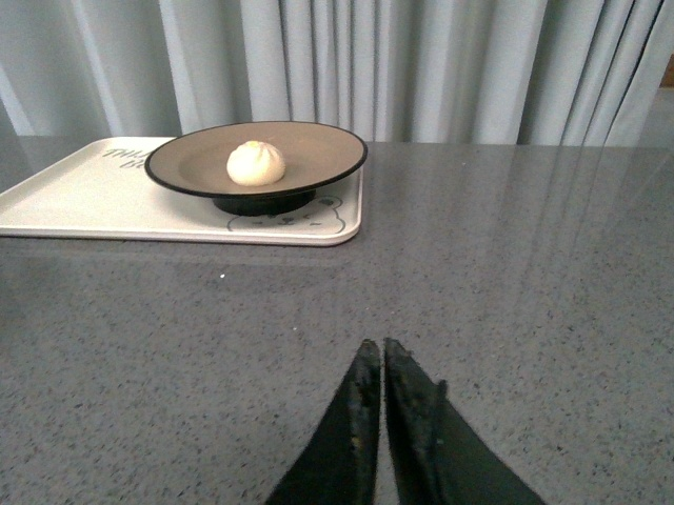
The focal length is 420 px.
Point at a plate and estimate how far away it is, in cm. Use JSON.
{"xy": [321, 153], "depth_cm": 48.6}
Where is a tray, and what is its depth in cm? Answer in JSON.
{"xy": [97, 194], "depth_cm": 47.2}
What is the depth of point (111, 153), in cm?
59.2
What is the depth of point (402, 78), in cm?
60.0
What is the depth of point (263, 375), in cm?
25.0
